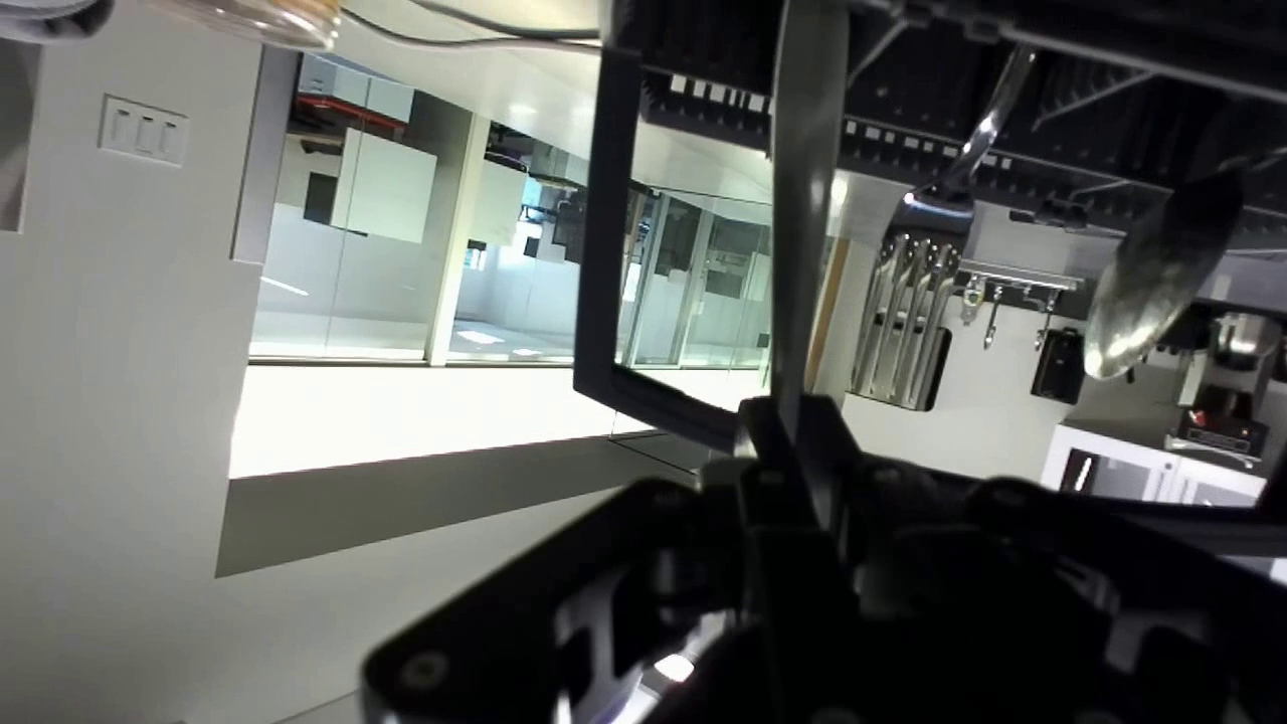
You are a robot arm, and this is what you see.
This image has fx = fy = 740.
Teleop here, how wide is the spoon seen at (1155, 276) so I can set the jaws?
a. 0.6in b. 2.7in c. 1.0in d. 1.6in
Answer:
c
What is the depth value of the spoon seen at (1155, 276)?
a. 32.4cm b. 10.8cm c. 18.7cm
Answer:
c
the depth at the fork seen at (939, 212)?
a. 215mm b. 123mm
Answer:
a
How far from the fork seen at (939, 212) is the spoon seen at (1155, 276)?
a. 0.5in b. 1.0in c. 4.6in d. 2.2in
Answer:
d
